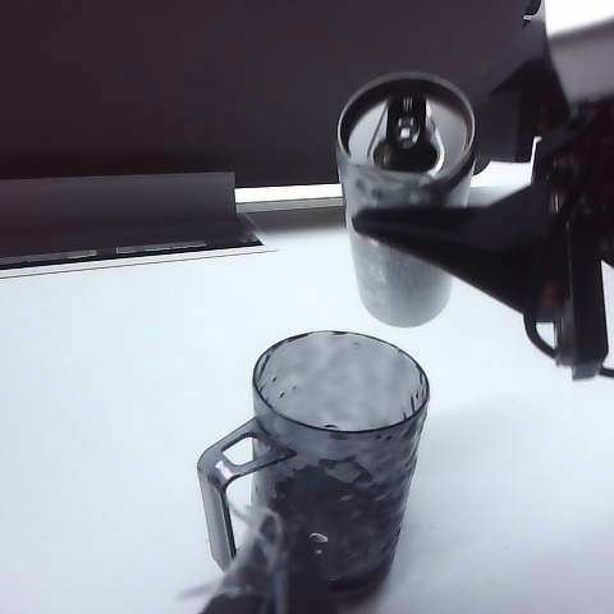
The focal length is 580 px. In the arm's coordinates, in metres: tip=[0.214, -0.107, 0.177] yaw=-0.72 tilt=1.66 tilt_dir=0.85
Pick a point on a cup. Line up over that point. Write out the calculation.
Cup: pixel (340, 397)
Spot straight below the gripper: below the image
Error right in the image ≈ 0.012 m
Error up in the image ≈ 0.178 m
Image right, in the arm's axes = (cos(yaw), sin(yaw)) = (cos(-0.72), sin(-0.72)) = (0.752, -0.659)
Image up, in the arm's axes = (-sin(yaw), cos(yaw)) = (0.659, 0.752)
Move = error right * image right + error up * image up = 0.012 * (0.752, -0.659) + 0.178 * (0.659, 0.752) = (0.126, 0.126) m
Goal = tip + move = (0.214, -0.107) + (0.126, 0.126) = (0.340, 0.019) m
Length of the move = sqrt(0.126^2 + 0.126^2) = 0.178 m
Already lined up (within 0.02 m)? 0.178 >= 0.02, so no
